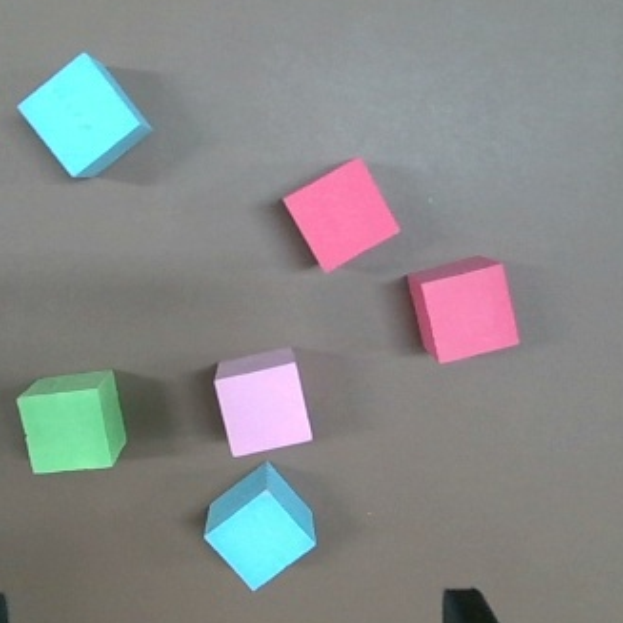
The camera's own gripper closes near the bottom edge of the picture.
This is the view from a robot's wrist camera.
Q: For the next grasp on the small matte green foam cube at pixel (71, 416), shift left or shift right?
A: left
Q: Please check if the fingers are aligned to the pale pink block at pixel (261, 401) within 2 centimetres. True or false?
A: false
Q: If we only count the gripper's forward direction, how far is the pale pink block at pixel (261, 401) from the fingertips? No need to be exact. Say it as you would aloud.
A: thirty-six centimetres
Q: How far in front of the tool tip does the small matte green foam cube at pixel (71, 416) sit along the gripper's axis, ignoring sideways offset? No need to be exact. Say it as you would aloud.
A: thirty-six centimetres
